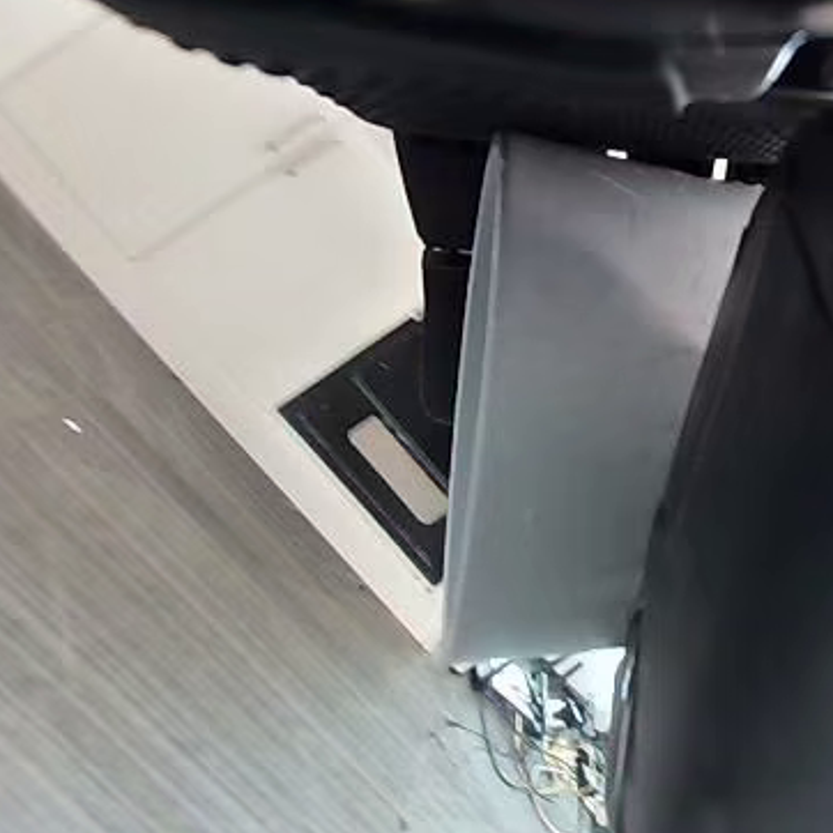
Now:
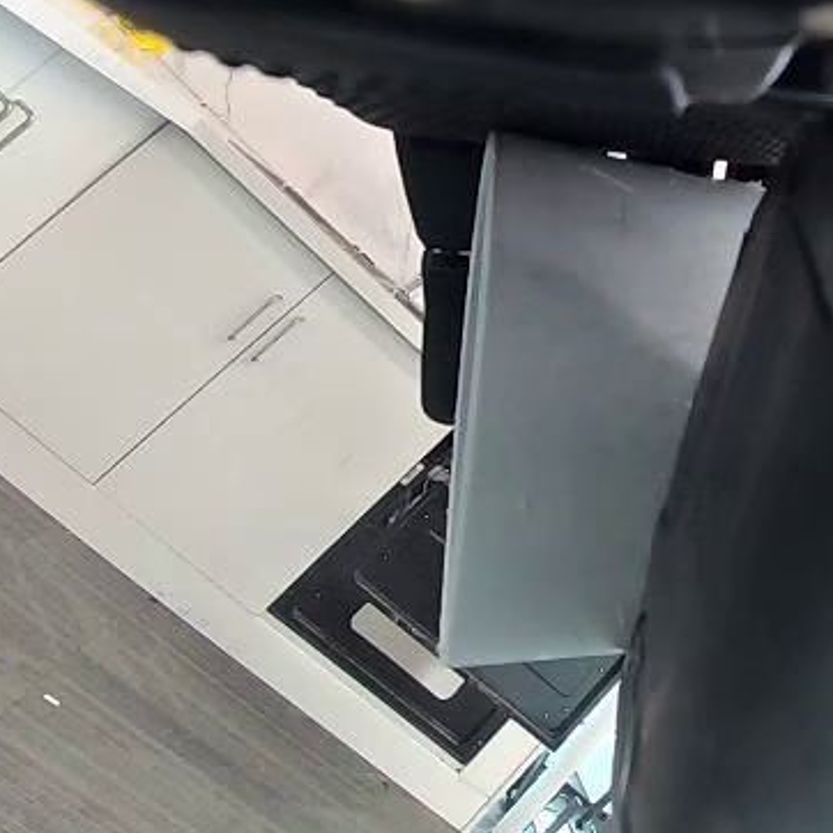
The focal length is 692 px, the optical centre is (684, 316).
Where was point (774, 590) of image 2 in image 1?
on the gripper
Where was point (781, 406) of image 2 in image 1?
on the gripper
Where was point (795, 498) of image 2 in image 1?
on the gripper
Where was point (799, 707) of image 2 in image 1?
on the gripper
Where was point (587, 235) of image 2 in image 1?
moved
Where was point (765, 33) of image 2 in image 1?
on the gripper
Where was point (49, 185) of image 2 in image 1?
out of view
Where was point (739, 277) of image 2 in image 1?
on the gripper
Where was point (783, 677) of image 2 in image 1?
on the gripper
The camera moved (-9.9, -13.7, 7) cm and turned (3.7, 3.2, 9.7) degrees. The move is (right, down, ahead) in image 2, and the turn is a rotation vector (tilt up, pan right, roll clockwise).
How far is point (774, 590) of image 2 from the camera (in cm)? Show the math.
In image 1: it moves with the camera, so can't triangulate
Depth ≈ 5.9 cm
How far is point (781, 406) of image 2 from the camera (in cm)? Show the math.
In image 1: it moves with the camera, so can't triangulate
Depth ≈ 5.5 cm
